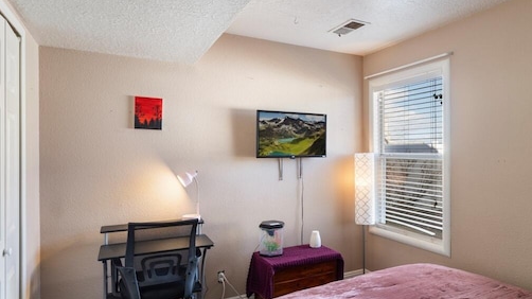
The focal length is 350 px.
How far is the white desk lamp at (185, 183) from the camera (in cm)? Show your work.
Edges: (187, 171), (191, 217)
Real size ≈ 38.1 cm
Apparent size = √((191 − 187)² + (217 − 171)²) = 46 px
Depth = focal length × real size ÷ apparent size = 350 × 38.1 ÷ 46 = 289.9 cm
